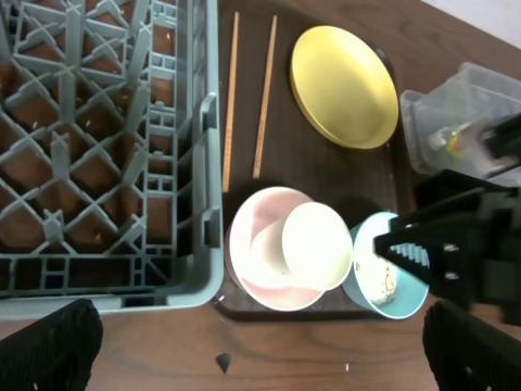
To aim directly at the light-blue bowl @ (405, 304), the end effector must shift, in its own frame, down.
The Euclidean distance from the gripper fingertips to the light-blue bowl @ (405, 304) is 39 cm.
